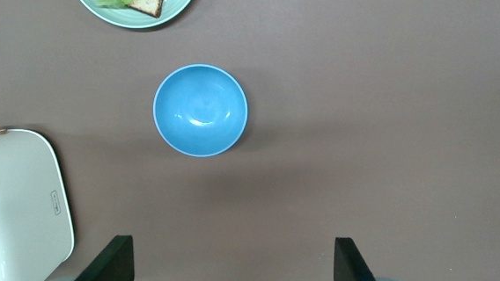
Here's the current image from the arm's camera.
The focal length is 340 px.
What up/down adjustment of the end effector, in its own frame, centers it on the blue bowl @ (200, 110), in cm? 4.0 cm up.
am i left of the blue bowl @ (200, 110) Nope.
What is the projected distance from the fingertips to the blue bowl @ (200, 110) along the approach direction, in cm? 36.6 cm.
